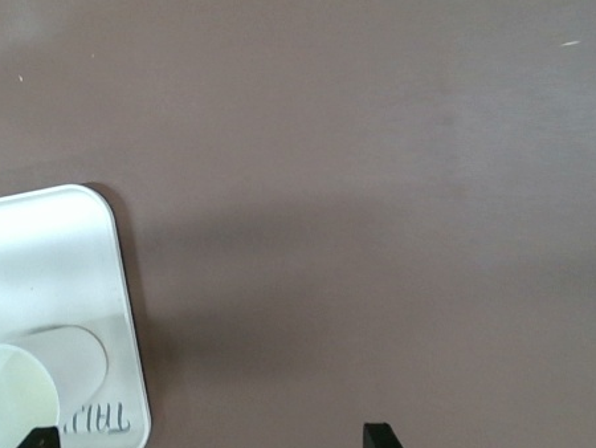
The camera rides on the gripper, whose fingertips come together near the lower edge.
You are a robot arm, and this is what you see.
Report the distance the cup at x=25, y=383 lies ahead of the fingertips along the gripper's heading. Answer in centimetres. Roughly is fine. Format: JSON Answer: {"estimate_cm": 19}
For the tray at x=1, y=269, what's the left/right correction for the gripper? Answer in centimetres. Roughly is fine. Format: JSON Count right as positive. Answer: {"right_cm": -19}
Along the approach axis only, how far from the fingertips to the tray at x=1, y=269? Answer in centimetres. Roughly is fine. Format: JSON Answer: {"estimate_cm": 26}
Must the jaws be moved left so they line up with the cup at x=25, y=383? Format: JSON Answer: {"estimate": true}
